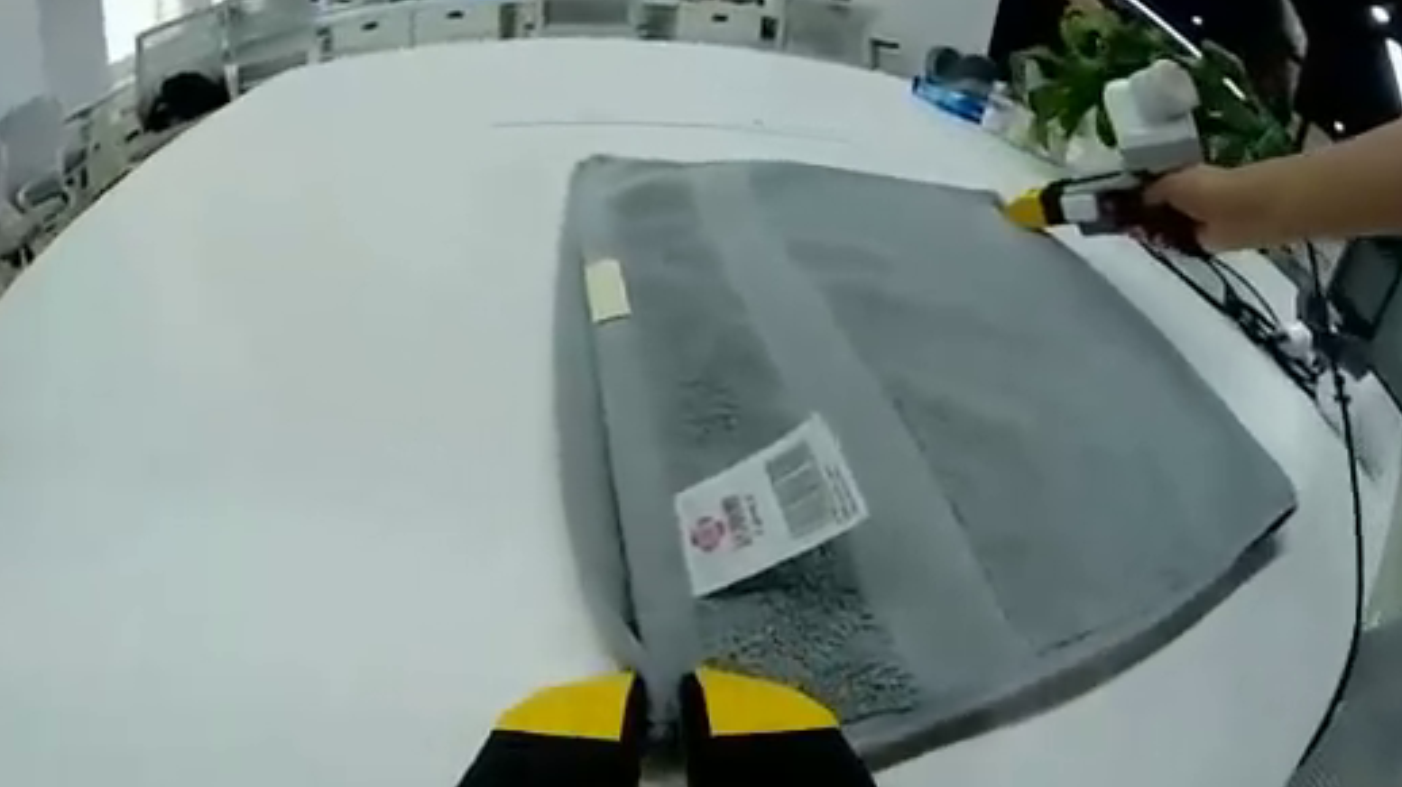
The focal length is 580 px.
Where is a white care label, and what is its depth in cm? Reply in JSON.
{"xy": [780, 501], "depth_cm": 14.0}
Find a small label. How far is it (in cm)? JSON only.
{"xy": [607, 296], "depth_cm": 22.8}
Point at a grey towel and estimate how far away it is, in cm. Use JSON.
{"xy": [1065, 488], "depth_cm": 17.5}
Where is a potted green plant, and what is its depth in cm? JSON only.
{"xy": [1105, 47], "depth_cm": 48.0}
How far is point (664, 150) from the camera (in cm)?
38.9
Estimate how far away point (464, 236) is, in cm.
26.5
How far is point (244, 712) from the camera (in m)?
0.10
